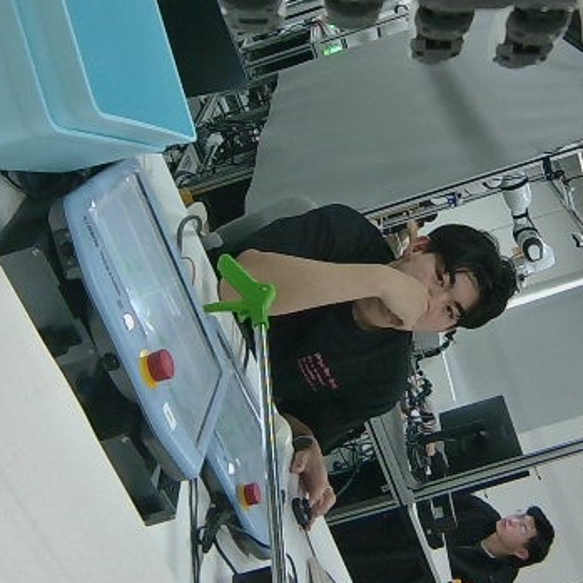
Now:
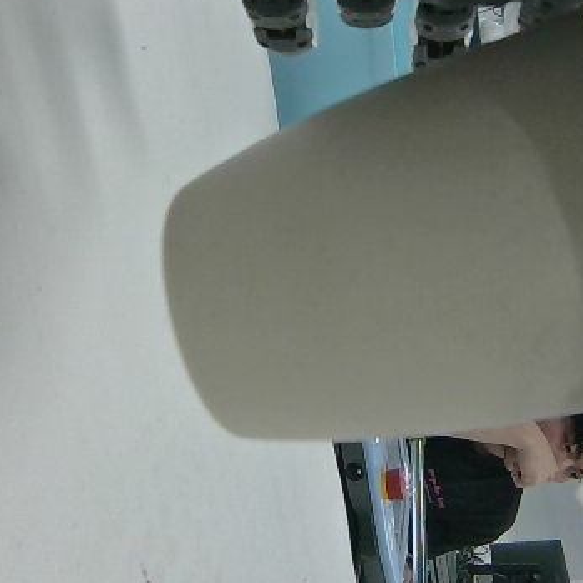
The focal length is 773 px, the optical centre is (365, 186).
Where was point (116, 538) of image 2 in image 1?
out of view
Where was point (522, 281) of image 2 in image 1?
out of view
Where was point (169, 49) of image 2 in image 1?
out of view
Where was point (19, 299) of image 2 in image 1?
out of view
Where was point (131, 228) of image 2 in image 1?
out of view
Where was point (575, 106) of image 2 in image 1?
out of view
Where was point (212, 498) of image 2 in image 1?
out of view
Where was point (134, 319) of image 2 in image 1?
out of view
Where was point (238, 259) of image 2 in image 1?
out of view
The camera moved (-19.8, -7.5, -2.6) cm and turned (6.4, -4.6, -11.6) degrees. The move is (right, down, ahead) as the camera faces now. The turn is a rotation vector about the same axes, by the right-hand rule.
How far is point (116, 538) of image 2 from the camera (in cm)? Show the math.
In image 1: out of view, so can't triangulate
Depth ≈ 25.3 cm
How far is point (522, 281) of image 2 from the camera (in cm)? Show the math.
In image 1: out of view, so can't triangulate
Depth ≈ 10.5 cm
